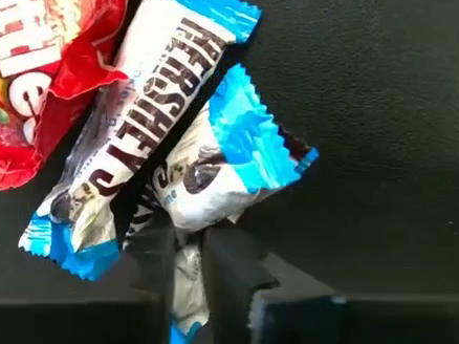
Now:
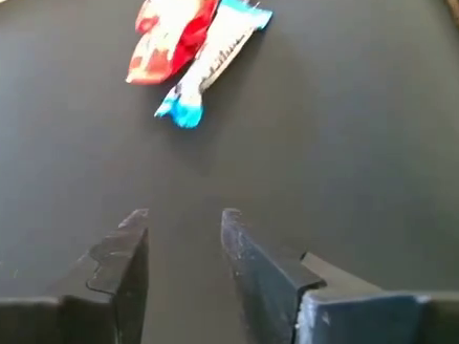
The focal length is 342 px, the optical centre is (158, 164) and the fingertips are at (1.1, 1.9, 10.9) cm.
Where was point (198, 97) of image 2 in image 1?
[106, 219]
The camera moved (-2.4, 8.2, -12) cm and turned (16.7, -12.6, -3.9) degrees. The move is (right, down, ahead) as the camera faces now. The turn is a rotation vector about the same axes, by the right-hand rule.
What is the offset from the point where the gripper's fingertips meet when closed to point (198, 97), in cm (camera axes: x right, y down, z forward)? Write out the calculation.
Match in image 1: (106, 219)
Lens distortion: small
Corrected for the turn = (106, 219) rotated by (-16.7, 12.6, 3.9) degrees = (173, 327)
Parallax in y = 327 − 97 = 230 px
Pixels from centre = 327 − 164 = 163 px
Depth = (focal length × move down − pixels from centre × move ahead) / parallax = (342 × 8.2 − 163 × (-12)) / 230 = (2804.4 − (-1956)) / 230 = 4760.4 / 230 = 20.7 cm
Right of the camera = (x − centre x) × depth / focal length = (198 − 158) × 20.7 / 342 = 2.4 cm
Down from the camera = (y − centre y) × depth / focal length = (97 − 164) × 20.7 / 342 = -4.1 cm
Offset = (right, down, depth) − fingertips = (2.4, -4.1, 20.7) − (1.1, 1.9, 10.9) = (1.3, -6.0, 9.8) cm
Between the fingers? no
